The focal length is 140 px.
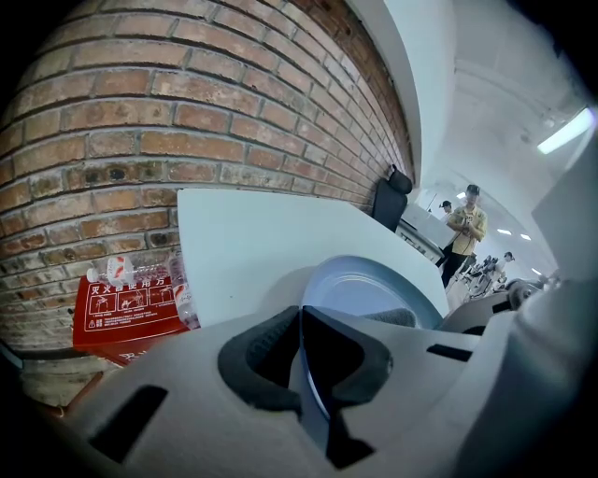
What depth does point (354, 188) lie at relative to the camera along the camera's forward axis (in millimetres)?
794

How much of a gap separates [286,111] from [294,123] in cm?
4.5

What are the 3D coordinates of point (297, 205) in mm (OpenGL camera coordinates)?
(-6, 102, -434)

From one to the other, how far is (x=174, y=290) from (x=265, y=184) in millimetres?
371

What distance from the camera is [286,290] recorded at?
168 millimetres

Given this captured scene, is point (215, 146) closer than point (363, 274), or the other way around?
point (363, 274)

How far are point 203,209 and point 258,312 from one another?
21.2 centimetres

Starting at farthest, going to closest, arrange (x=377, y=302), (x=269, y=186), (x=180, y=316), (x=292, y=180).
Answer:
(x=292, y=180), (x=269, y=186), (x=180, y=316), (x=377, y=302)

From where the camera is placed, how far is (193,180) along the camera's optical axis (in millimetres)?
273

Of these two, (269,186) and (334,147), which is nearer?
(269,186)

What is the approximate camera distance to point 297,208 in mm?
414

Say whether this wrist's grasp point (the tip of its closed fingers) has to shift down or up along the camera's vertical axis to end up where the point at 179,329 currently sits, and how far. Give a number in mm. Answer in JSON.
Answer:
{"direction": "down", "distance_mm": 133}

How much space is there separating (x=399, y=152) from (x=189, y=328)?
5.167ft

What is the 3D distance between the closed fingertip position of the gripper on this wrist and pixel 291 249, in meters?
0.138

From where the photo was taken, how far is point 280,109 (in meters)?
0.291

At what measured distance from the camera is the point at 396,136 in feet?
2.473

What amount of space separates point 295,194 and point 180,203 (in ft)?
1.257

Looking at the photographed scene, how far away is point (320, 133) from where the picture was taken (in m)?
0.414

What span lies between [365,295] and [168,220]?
45.2 cm

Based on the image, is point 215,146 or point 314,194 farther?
point 314,194

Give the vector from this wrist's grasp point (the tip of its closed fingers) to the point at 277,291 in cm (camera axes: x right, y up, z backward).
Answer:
(-3.4, -1.1, -5.2)

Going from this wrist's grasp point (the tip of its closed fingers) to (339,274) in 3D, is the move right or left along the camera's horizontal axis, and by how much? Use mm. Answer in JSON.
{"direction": "right", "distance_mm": 46}

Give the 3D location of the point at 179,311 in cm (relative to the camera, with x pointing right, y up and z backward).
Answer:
(-24.5, -15.0, -21.9)

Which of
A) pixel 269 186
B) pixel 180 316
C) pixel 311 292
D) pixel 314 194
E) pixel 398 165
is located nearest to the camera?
pixel 311 292

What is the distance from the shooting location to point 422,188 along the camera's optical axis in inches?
85.70

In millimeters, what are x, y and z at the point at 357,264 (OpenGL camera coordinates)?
(86, -39, -200)

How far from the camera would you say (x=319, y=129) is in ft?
1.311
